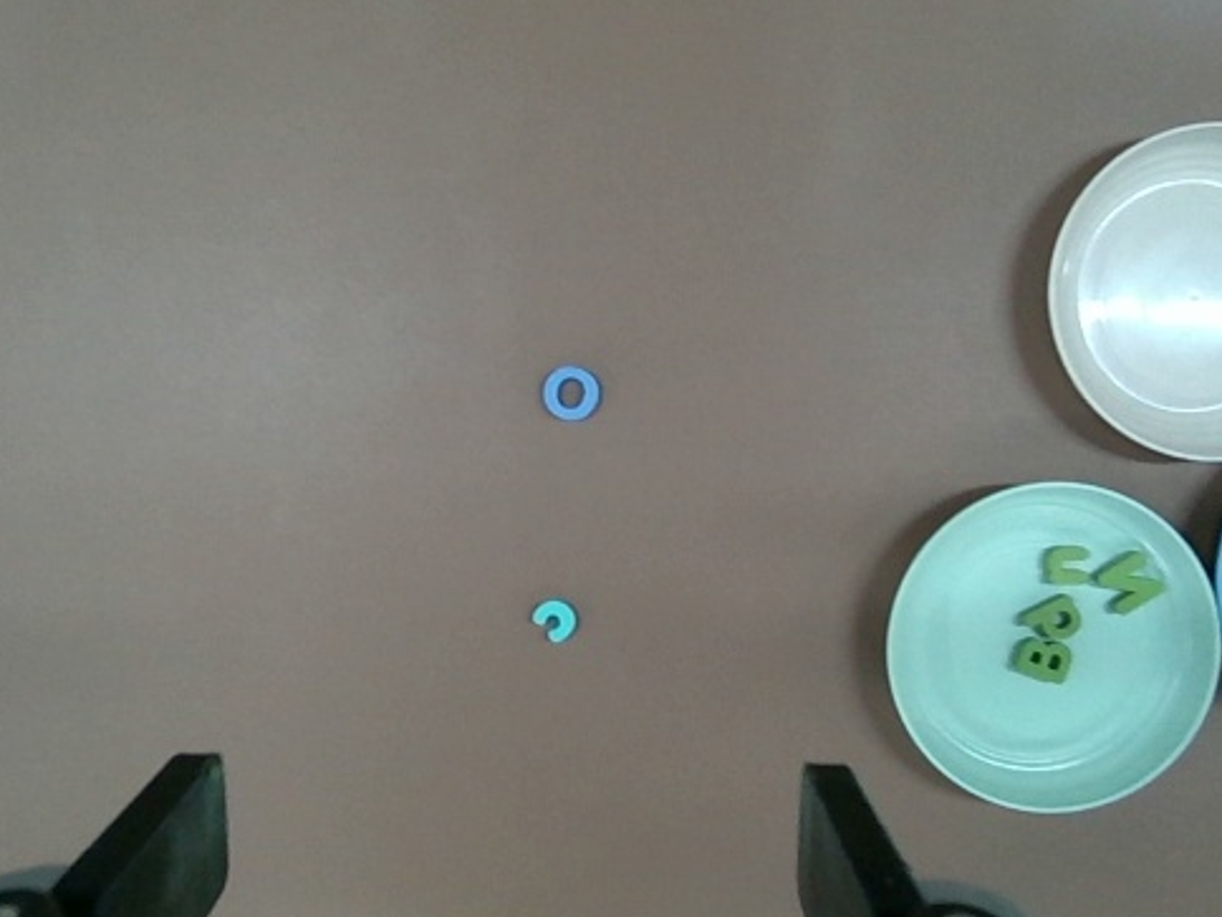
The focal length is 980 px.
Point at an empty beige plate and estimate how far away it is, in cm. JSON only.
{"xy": [1218, 405], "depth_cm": 59.0}
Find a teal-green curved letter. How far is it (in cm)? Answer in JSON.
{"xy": [556, 622], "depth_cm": 59.8}
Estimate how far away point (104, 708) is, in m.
0.608
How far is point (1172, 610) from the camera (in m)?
0.588
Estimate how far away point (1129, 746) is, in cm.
58.7
